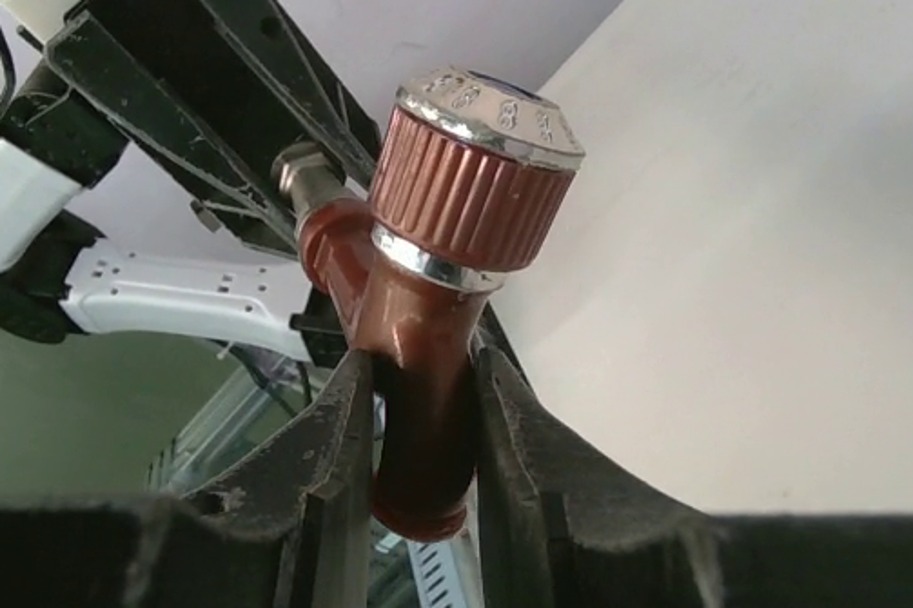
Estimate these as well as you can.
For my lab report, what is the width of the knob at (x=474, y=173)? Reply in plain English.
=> The width of the knob at (x=474, y=173) is 0.034 metres.
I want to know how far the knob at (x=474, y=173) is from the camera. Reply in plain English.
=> In camera coordinates, the knob at (x=474, y=173) has a depth of 0.123 metres.
